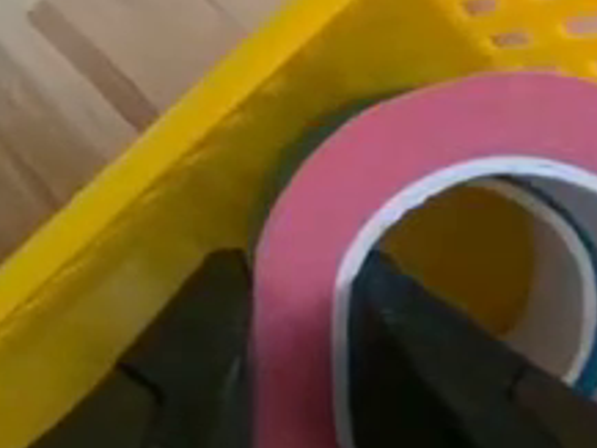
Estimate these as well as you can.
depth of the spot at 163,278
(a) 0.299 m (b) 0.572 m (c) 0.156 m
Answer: (c) 0.156 m
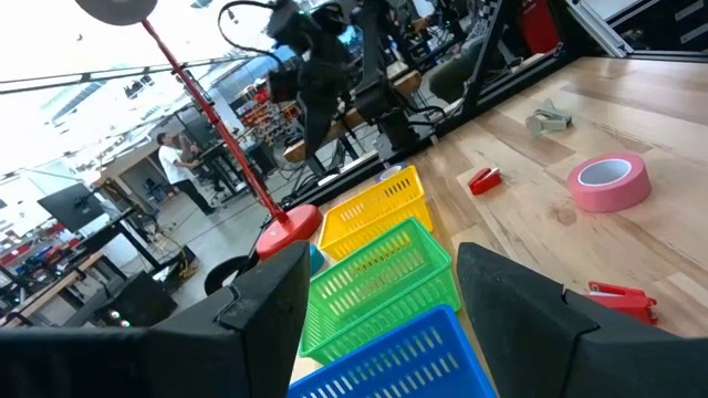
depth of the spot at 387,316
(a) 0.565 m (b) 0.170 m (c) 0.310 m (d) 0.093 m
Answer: (c) 0.310 m
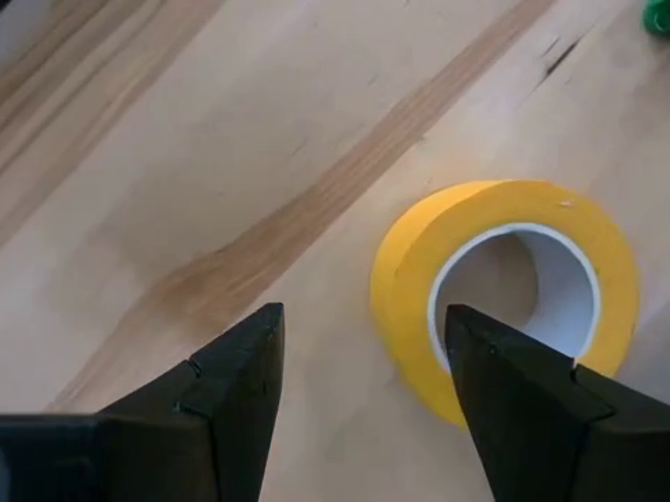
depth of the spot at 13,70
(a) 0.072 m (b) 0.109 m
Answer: (b) 0.109 m
